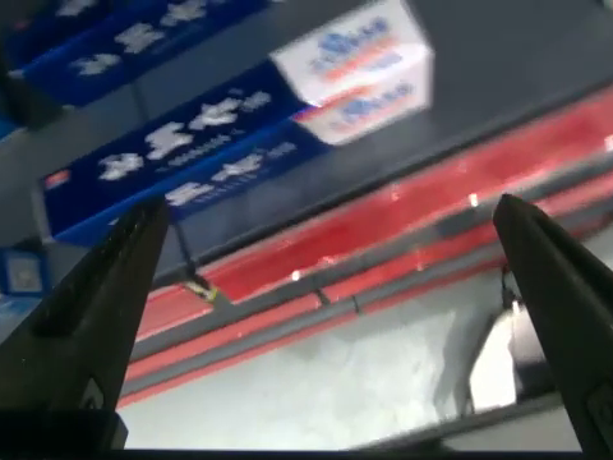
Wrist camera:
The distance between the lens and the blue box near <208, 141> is 22.0 cm.
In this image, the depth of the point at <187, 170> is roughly 22.0 cm.
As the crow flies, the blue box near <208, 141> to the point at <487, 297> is 99.3 cm.
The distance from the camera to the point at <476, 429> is 32.6 cm.
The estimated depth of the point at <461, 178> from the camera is 25.4 cm.
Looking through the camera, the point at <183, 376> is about 107.8 cm away.
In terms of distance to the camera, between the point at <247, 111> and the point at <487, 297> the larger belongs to the point at <487, 297>.
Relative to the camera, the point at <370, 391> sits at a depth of 108.8 cm.
